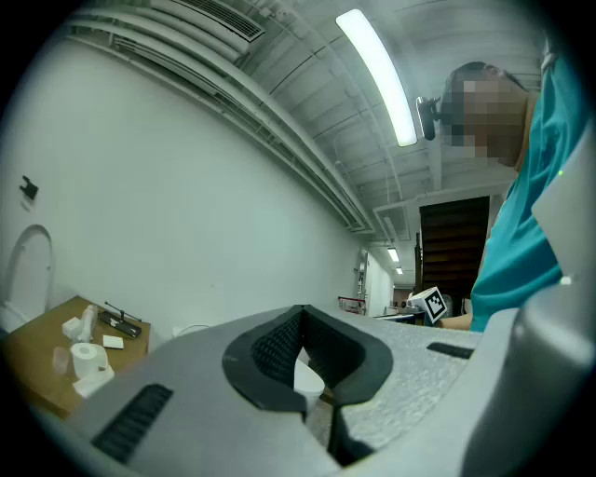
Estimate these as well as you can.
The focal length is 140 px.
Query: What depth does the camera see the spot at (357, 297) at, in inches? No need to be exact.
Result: Roughly 115 inches.
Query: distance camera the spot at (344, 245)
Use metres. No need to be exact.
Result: I'd say 2.60 metres.
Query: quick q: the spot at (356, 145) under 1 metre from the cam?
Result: No
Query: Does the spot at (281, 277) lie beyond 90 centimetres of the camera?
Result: Yes
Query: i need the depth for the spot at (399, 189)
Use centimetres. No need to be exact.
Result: The depth is 163 centimetres.
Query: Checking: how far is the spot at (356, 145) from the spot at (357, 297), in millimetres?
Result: Close to 2958 millimetres.
